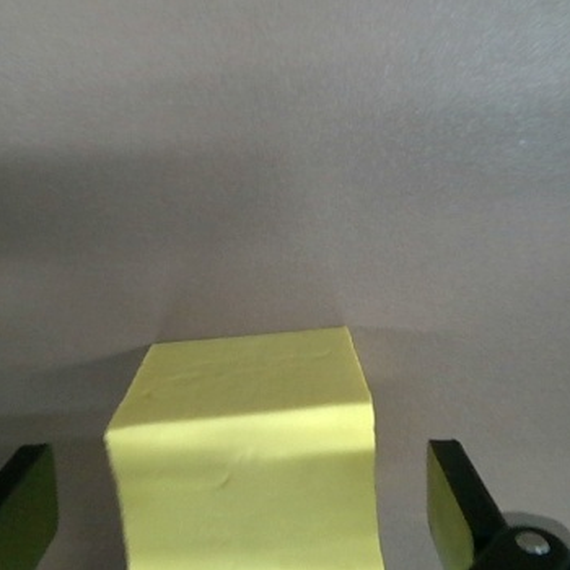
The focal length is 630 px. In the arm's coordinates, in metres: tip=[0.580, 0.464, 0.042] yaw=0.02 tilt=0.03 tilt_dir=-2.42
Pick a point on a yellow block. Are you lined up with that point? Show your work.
Yellow block: at (241, 437)
Spot straight below the gripper: (242, 453)
Error right in the image ≈ 0.001 m
Error up in the image ≈ 0.016 m
Image right, in the arm's axes = (cos(yaw), sin(yaw)) = (cos(0.02), sin(0.02)) = (1.000, 0.020)
Image up, in the arm's axes = (-sin(yaw), cos(yaw)) = (-0.020, 1.000)
Move = error right · image right + error up · image up = 0.001 · (1.000, 0.020) + 0.016 · (-0.020, 1.000) = (0.001, 0.016) m
Goal = tip + move = (0.580, 0.464) + (0.001, 0.016) = (0.581, 0.480) m
Distance to move = √(0.001² + 0.016²) = 0.016 m
Lined up (within 0.02 m)? 0.016 < 0.02, so yes
